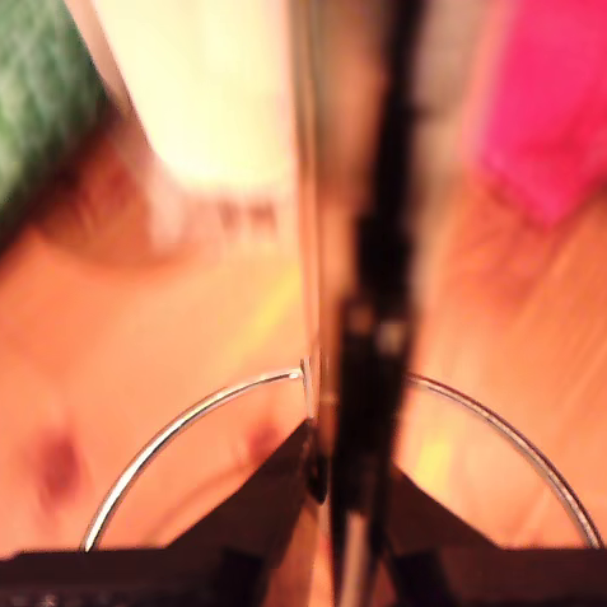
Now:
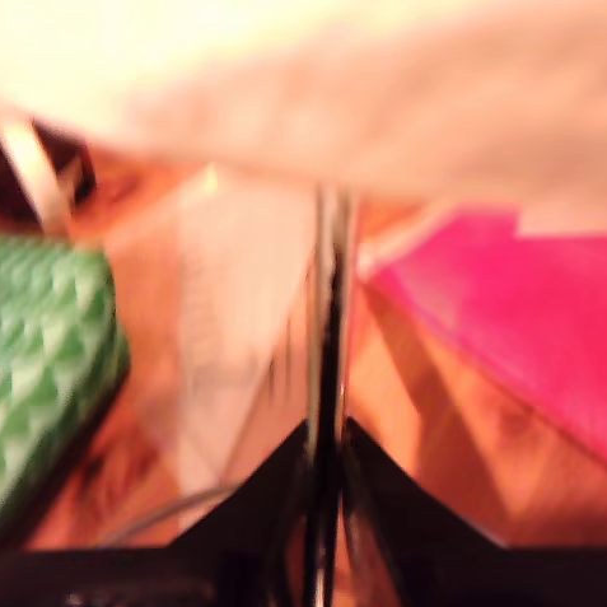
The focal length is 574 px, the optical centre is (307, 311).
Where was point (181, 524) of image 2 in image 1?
[151, 236]
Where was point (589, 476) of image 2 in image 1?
[504, 211]
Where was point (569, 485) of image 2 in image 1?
[485, 218]
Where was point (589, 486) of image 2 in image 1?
[502, 219]
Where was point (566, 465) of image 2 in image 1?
[487, 202]
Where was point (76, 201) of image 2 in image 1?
out of view
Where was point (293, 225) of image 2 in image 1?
out of view
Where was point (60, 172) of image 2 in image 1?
out of view
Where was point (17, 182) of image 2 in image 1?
out of view
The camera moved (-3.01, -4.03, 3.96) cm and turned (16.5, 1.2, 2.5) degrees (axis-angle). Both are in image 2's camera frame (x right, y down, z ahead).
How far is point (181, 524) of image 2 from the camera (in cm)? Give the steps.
Match in image 1: (151, 236)
Lens distortion: small
With the camera's turn undone = (151, 236) rotated by (-16.5, -1.2, -2.5) degrees = (137, 410)
Shift in y = 410 - 524 = -114 px
Pixels from centre = 410 - 311 = 99 px
Depth = (focal length * move down - pixels from centre * move ahead) / shift = (574 * (-4.03) - 99 * 3.96) / (-114) = (-2313.22 - 392.04) / (-114) = -2705.26 / (-114) = 23.7 cm
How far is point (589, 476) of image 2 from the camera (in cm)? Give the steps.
Match in image 1: (504, 211)
Lens distortion: small
With the camera's turn undone = (504, 211) rotated by (-16.5, -1.2, -2.5) degrees = (488, 370)
Shift in y = 370 - 476 = -106 px
Pixels from centre = 370 - 311 = 59 px
Depth = (focal length * move down - pixels from centre * move ahead) / shift = (574 * (-4.03) - 59 * 3.96) / (-106) = (-2313.22 - 233.64) / (-106) = -2546.86 / (-106) = 24.0 cm
